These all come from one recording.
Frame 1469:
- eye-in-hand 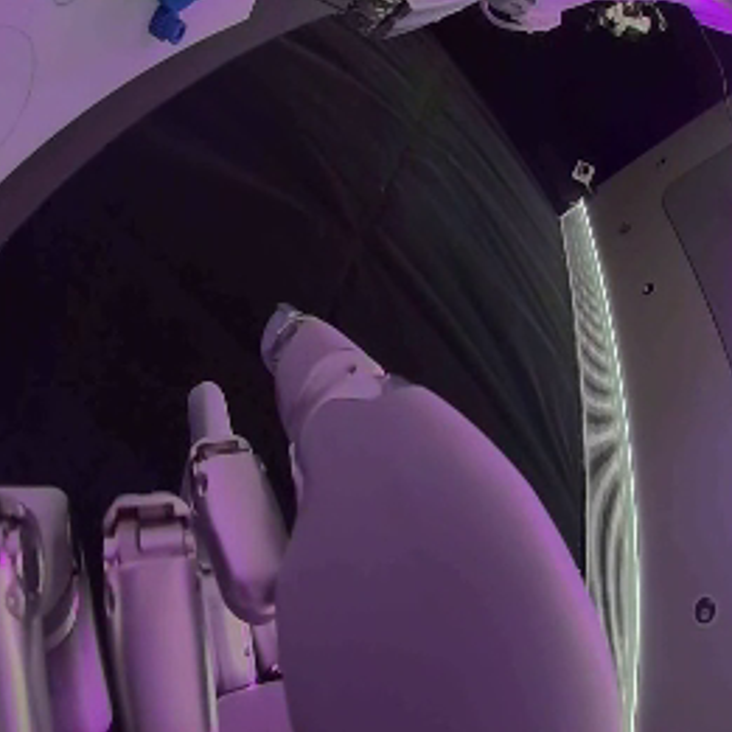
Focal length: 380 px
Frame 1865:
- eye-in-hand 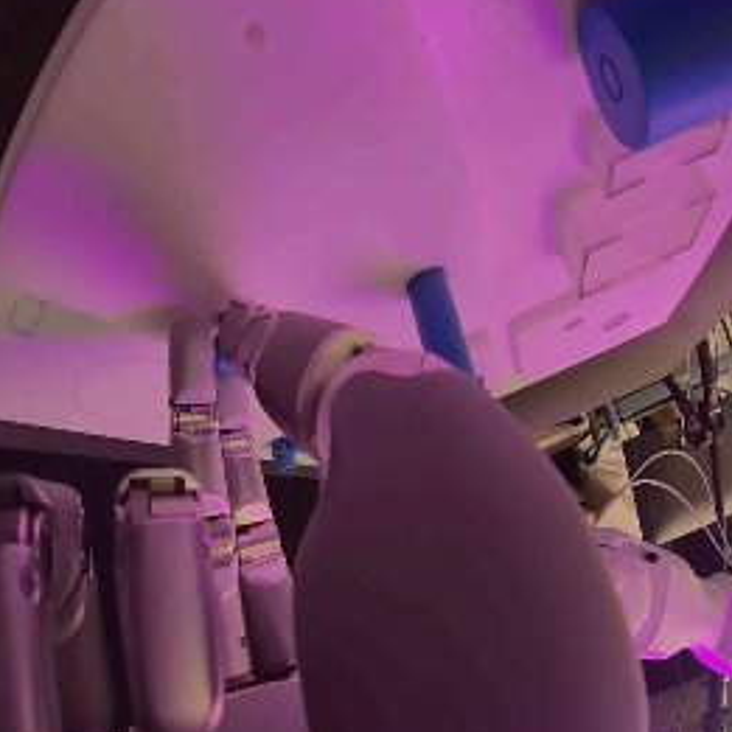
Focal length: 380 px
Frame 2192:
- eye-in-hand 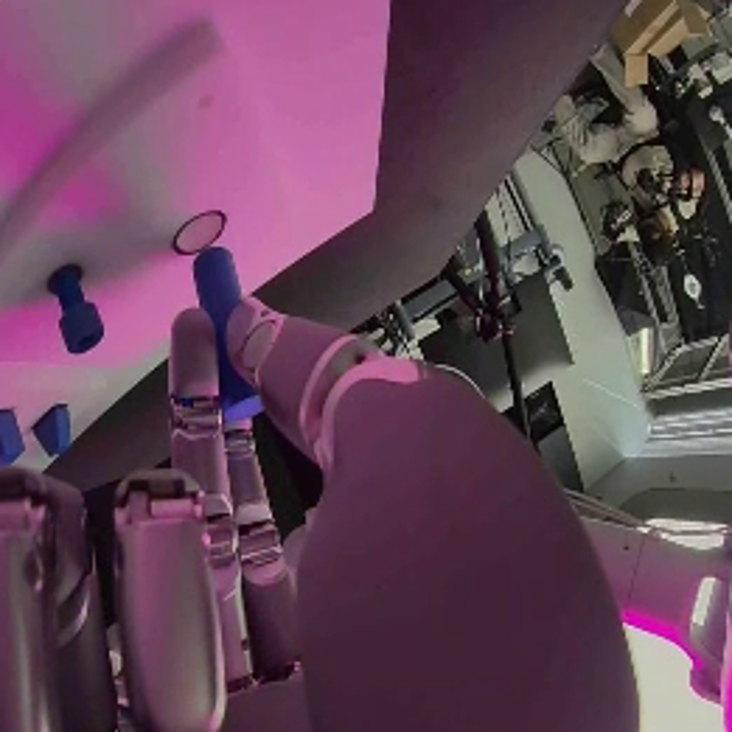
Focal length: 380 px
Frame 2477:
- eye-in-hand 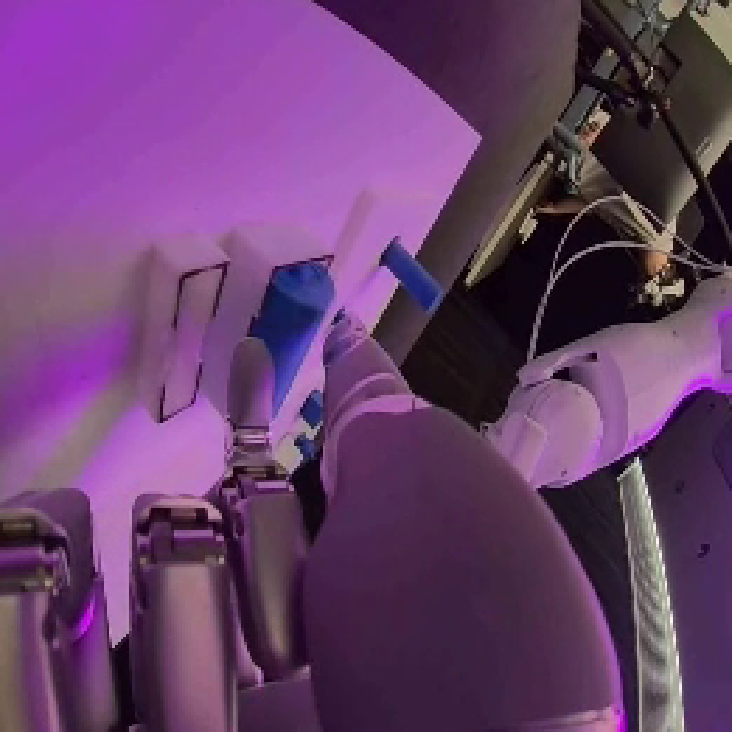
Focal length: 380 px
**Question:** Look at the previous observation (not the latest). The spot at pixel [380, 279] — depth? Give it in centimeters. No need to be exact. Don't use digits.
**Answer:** Forty-five centimetres

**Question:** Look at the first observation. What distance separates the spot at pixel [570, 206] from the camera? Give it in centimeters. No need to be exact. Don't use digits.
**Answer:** Two hundred seventy-five centimetres

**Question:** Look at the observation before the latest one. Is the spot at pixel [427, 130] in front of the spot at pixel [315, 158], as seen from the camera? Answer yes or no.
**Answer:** No

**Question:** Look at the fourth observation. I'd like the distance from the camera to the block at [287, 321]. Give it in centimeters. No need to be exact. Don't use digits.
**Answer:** Thirteen centimetres

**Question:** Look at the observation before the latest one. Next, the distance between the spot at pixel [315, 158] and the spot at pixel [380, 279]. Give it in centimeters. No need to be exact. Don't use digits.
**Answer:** Thirty centimetres

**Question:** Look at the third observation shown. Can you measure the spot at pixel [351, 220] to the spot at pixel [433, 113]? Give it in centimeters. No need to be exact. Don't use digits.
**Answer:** Seven centimetres

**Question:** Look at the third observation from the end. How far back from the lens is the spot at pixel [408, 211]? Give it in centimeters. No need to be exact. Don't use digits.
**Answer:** Thirteen centimetres

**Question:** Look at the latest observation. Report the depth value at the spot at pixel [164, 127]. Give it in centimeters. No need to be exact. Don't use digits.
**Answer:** Eight centimetres

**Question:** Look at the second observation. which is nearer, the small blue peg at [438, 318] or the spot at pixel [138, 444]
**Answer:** The small blue peg at [438, 318]

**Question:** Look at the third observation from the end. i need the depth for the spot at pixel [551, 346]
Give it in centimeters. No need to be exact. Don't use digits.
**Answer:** Twenty-six centimetres

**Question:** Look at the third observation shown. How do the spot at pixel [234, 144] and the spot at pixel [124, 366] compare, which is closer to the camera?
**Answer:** The spot at pixel [234, 144]

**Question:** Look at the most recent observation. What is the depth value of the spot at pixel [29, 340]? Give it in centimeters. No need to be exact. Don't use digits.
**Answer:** Seven centimetres

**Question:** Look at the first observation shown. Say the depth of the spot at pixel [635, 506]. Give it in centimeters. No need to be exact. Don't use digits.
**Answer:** One hundred forty-seven centimetres

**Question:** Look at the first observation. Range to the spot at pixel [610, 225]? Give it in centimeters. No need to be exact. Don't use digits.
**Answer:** Two hundred thirty-three centimetres

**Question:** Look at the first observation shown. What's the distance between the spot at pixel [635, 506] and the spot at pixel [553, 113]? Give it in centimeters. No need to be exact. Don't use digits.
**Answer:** Two hundred seven centimetres

